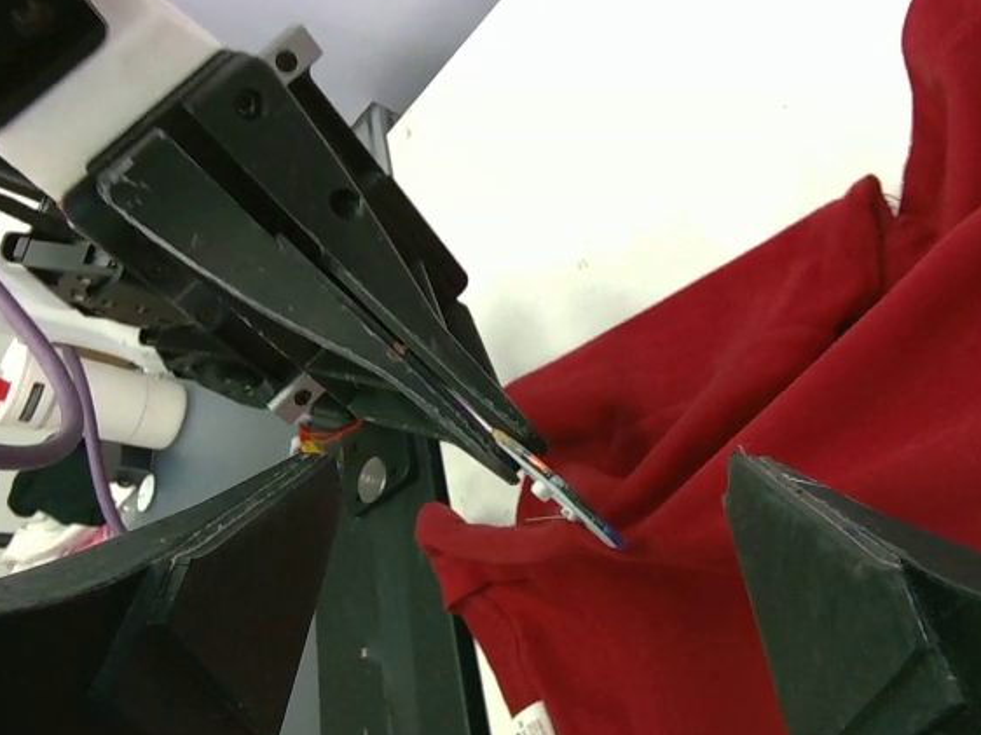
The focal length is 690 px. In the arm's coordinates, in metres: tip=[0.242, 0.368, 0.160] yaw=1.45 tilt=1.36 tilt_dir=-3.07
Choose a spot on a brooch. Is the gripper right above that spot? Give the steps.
Brooch: at (568, 498)
Where the gripper would land: (800, 535)
Gap right in the image ≈ -0.003 m
Gap up in the image ≈ -0.007 m (measured in the arm's xy plane; from this camera angle, the point appears above the landing spot)
Image right, in the arm's axes = (cos(yaw), sin(yaw)) = (cos(1.45), sin(1.45)) = (0.121, 0.993)
Image up, in the arm's axes = (-sin(yaw), cos(yaw)) = (-0.993, 0.121)
Move = gap right * image right + gap up * image up = -0.003 * (0.121, 0.993) + (-0.007) * (-0.993, 0.121) = (0.007, -0.004) m
Goal = tip + move = (0.242, 0.368) + (0.007, -0.004) = (0.249, 0.364) m
Length of the move = sqrt(0.007^2 + (-0.004)^2) = 0.008 m
Lined up (within 0.02 m)? 0.008 < 0.02, so yes
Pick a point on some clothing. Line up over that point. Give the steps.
Clothing: at (887, 400)
Where the gripper would land: (800, 535)
Gap right in the image ≈ 0.041 m
Gap up in the image ≈ 0.040 m
Image right, in the arm's axes = (cos(yaw), sin(yaw)) = (cos(1.45), sin(1.45)) = (0.121, 0.993)
Image up, in the arm's axes = (-sin(yaw), cos(yaw)) = (-0.993, 0.121)
Move = gap right * image right + gap up * image up = 0.041 * (0.121, 0.993) + 0.040 * (-0.993, 0.121) = (-0.035, 0.046) m
Goal = tip + move = (0.242, 0.368) + (-0.035, 0.046) = (0.207, 0.414) m
Length of the move = sqrt((-0.035)^2 + 0.046^2) = 0.058 m
Lined up already (within 0.02 m)? 0.058 >= 0.02, so no
